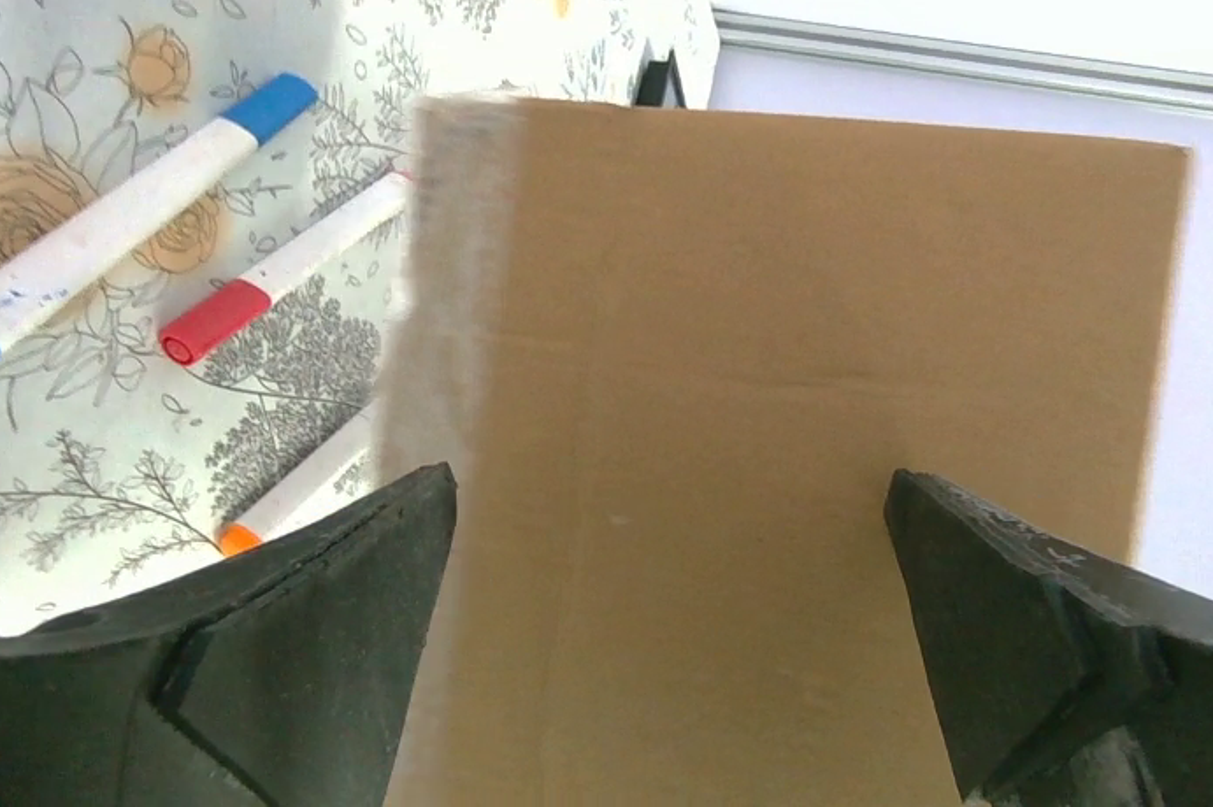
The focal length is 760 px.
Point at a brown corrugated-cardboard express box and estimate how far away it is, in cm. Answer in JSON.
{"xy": [755, 307], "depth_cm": 15.2}
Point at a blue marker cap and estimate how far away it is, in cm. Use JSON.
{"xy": [279, 100], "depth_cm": 22.0}
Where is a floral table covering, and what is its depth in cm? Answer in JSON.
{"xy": [114, 448], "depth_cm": 19.8}
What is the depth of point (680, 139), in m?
0.154
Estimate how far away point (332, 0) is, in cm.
24.4
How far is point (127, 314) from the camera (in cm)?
19.4
